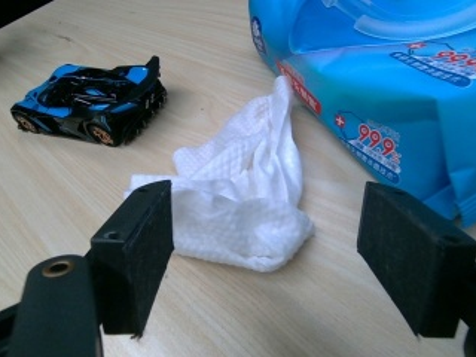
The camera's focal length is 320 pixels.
The car, length end to end, in cm? Tell me briefly.
Looks like 12.8 centimetres.
Looking at this photo, what's the depth of the blue wet-wipe pack, in cm? Tell me briefly.
Depth: 11.6 centimetres.
